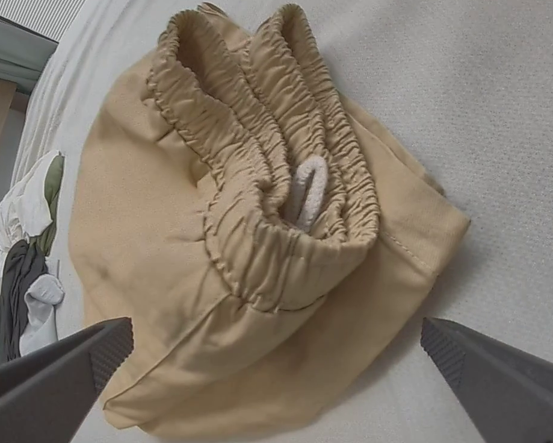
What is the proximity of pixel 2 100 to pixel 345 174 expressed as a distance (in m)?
1.522

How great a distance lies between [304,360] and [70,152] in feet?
1.626

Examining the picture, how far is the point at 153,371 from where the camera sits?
12.5 cm

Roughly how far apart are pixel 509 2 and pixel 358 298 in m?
0.128

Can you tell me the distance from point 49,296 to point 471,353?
1.594 ft

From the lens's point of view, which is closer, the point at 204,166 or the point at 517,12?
the point at 517,12

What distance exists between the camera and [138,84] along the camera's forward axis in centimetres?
15.5

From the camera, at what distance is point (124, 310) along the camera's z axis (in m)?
0.132

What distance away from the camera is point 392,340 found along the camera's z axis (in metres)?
0.115

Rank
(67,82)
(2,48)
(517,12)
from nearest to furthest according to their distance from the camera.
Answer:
(517,12) < (67,82) < (2,48)

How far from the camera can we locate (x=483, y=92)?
0.096 meters

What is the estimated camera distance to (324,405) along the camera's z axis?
0.125 metres

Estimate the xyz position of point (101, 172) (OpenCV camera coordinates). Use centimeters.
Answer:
(-10.3, -2.6, 16.8)

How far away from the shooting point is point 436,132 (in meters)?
0.108

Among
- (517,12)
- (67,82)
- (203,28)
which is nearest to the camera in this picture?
(517,12)

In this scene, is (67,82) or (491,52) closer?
(491,52)

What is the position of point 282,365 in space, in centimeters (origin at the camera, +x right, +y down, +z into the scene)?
(0.2, 5.9, 12.4)

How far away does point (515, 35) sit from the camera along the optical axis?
85 millimetres

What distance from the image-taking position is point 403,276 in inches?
3.87

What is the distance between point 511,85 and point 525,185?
37 mm

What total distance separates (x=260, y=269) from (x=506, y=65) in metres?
0.113

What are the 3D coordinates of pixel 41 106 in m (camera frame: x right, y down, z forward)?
(-0.745, -0.331, 0.791)

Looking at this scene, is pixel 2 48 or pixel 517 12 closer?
pixel 517 12
